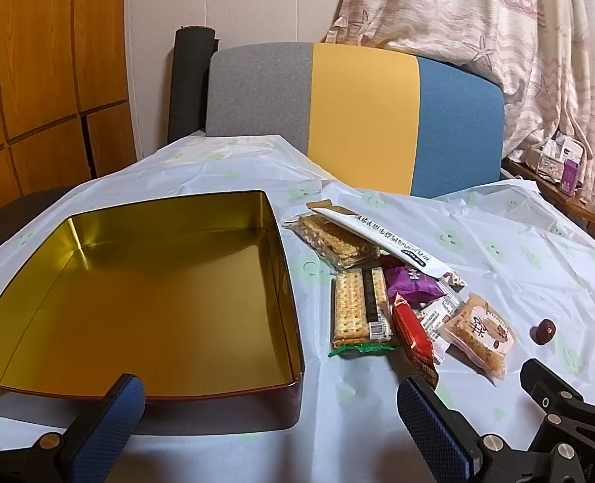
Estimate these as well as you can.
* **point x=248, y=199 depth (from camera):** 372 mm.
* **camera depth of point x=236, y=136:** 1036 mm.
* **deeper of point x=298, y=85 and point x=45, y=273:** Point x=298, y=85.
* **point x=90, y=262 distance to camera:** 319 mm.
